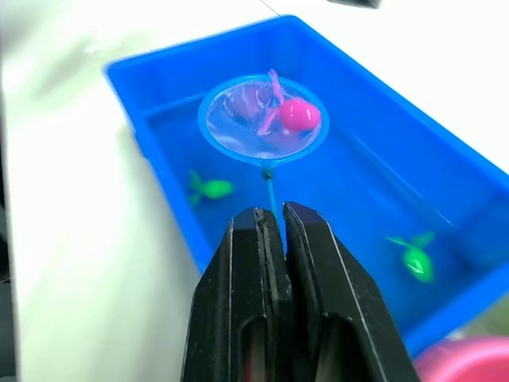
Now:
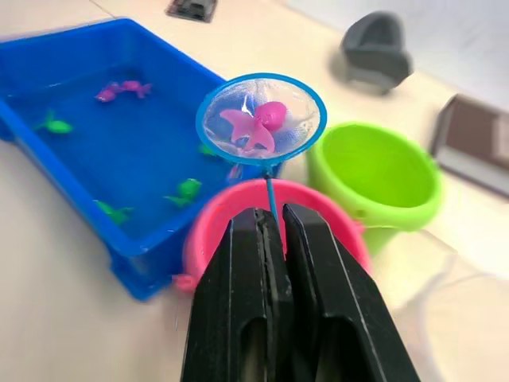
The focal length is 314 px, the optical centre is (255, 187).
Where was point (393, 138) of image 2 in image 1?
out of view
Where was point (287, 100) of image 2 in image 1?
out of view
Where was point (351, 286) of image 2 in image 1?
on the gripper
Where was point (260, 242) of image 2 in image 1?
on the gripper
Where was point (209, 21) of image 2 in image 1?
[376, 6]
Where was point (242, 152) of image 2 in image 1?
moved
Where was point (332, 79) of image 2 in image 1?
out of view
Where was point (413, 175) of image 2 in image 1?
out of view
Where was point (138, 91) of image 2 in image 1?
hidden
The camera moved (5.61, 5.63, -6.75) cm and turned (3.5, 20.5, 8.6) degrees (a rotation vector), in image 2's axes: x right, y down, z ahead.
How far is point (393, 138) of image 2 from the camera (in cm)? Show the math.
In image 1: out of view, so can't triangulate
Depth ≈ 29.4 cm
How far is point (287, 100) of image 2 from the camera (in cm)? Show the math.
In image 1: out of view, so can't triangulate
Depth ≈ 18.9 cm
